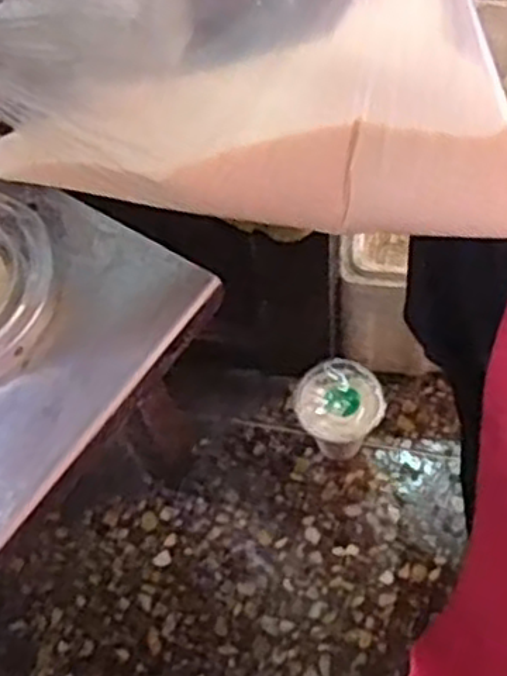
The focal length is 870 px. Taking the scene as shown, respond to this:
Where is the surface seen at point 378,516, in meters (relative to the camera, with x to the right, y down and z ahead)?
(0.138, 0.190, 0.962)

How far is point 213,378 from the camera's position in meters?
1.064

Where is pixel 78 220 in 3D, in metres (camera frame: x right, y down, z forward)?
(-0.099, -0.069, 0.510)

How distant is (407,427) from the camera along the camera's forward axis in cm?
100.3

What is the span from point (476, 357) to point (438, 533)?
1.299ft

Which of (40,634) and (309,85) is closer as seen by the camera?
(309,85)

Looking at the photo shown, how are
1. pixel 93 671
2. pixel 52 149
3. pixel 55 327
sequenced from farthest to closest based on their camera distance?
pixel 93 671 > pixel 55 327 > pixel 52 149

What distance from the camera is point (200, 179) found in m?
0.409

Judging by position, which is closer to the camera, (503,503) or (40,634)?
(503,503)

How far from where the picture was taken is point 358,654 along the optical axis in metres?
0.895

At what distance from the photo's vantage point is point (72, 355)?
18.70 inches

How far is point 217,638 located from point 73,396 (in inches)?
21.00

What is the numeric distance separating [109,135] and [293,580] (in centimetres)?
65.9

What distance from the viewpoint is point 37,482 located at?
0.445m

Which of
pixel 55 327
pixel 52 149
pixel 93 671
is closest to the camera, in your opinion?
pixel 52 149

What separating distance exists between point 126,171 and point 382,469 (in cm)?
66.2

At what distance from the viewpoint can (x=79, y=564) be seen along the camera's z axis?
3.196ft

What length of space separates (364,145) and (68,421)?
202mm

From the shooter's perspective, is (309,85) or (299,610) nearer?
(309,85)

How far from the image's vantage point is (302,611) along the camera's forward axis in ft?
3.025

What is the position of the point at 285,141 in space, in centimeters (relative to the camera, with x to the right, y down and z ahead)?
(1.5, -9.2, 40.1)

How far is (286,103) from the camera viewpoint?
40.6 centimetres

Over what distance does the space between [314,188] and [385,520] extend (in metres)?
0.606
